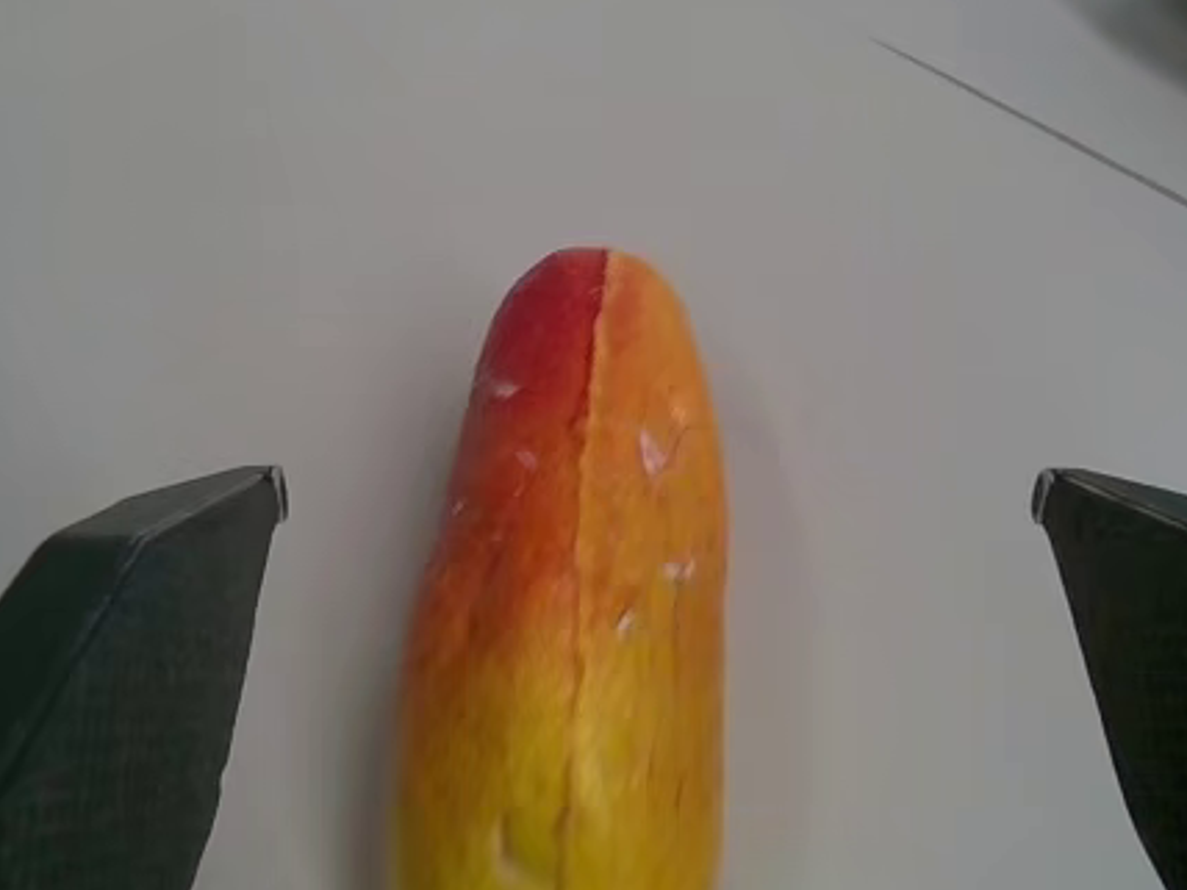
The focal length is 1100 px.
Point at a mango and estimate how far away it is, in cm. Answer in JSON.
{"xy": [556, 658], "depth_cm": 13.1}
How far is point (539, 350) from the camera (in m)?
0.162
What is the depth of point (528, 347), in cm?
16.4
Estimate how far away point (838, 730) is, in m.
0.170
